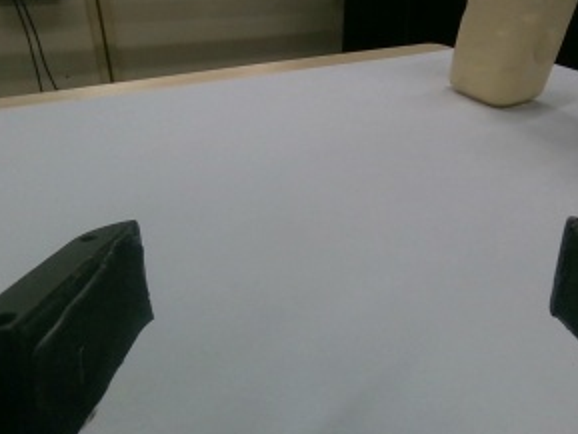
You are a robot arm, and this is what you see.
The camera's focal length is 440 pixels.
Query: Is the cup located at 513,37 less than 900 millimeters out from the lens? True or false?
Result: True
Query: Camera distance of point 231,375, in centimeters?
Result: 17.4 centimeters
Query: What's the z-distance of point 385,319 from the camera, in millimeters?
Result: 200 millimeters
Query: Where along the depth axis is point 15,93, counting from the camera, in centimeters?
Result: 129.6 centimeters
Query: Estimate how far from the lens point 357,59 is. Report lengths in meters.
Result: 0.619 meters
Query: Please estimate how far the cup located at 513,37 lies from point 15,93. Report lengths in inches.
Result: 54.1 inches
